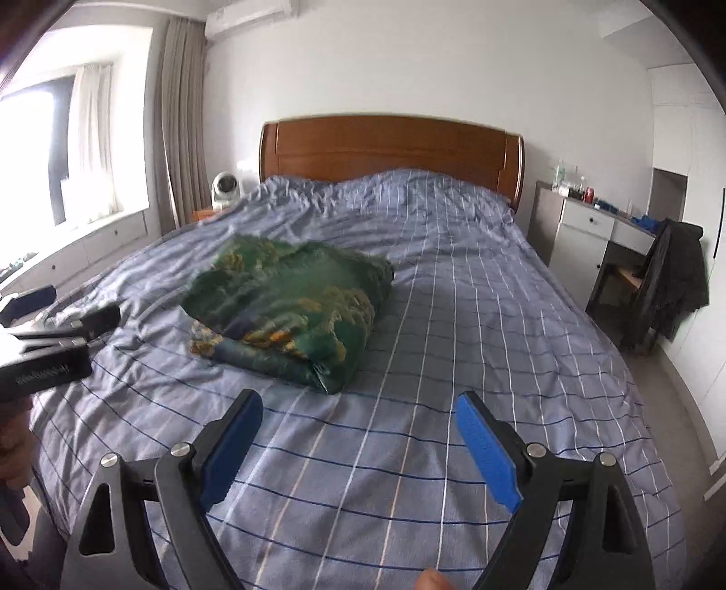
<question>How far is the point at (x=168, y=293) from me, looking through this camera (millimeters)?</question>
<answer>488 mm.</answer>
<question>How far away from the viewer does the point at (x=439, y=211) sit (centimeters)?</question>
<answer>124.2 cm.</answer>
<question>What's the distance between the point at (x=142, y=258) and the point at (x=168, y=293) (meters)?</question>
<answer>0.361 m.</answer>
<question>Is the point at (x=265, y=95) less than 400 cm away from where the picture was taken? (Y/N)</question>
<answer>Y.</answer>
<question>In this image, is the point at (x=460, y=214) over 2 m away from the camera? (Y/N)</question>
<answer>N.</answer>
